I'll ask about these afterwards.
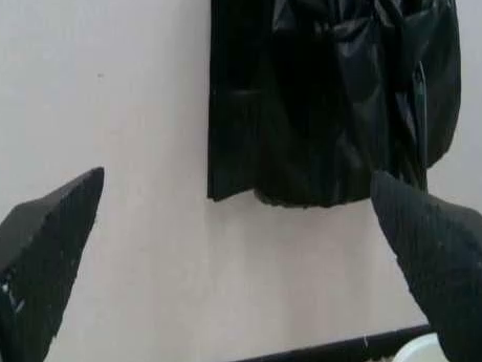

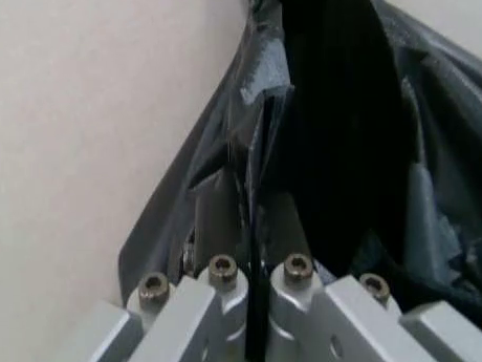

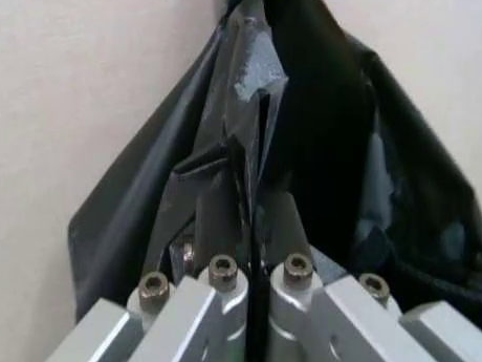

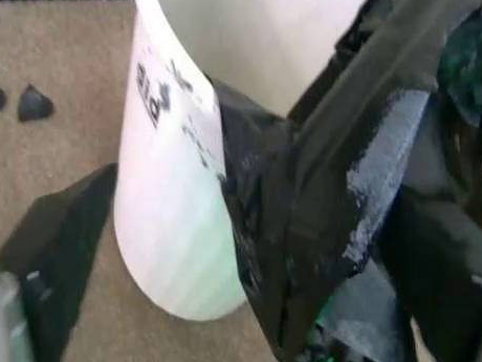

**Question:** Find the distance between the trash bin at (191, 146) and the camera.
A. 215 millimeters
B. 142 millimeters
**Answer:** A

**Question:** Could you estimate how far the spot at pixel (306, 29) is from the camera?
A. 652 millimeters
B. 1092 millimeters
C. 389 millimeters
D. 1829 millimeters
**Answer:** C

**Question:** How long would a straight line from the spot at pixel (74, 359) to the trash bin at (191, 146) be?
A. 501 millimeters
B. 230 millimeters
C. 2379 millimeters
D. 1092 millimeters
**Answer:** B

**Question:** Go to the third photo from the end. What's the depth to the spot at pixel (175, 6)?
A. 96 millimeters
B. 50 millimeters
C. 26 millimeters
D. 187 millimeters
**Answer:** D

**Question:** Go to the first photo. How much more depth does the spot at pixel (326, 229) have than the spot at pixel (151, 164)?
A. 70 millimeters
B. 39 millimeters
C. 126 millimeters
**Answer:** C

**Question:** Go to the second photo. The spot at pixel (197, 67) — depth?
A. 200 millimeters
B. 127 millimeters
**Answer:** A

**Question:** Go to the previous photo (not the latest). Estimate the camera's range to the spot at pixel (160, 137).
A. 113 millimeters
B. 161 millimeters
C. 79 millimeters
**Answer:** B

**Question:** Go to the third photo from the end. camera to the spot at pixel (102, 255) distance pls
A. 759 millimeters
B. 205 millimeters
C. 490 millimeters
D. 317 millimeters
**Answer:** B

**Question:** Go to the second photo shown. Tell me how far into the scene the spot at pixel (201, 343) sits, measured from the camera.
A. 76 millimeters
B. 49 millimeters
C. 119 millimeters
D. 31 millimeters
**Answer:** A

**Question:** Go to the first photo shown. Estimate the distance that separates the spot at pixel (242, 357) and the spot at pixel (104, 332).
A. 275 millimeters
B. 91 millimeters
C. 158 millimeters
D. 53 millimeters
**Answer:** A

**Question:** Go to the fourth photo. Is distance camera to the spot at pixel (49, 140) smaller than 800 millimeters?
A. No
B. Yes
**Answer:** B

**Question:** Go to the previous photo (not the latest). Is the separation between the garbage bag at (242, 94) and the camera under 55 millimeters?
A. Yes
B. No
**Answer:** B

